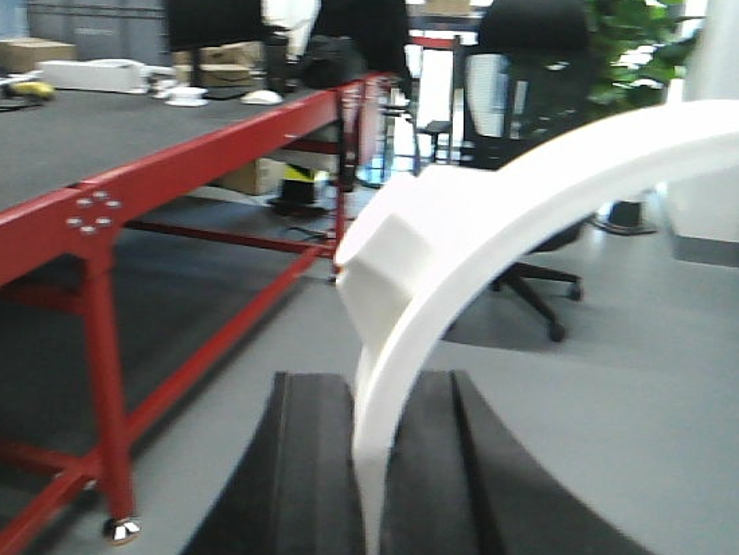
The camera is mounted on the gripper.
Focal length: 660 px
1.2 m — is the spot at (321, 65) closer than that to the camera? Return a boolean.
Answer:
false
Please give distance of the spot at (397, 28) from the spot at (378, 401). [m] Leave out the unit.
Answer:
2.61
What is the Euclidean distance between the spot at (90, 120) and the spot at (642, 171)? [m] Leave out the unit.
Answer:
1.83
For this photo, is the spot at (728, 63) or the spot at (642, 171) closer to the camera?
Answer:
spot at (642, 171)
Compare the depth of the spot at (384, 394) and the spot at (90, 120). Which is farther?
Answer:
spot at (90, 120)
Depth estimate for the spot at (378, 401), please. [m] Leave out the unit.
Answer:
0.09
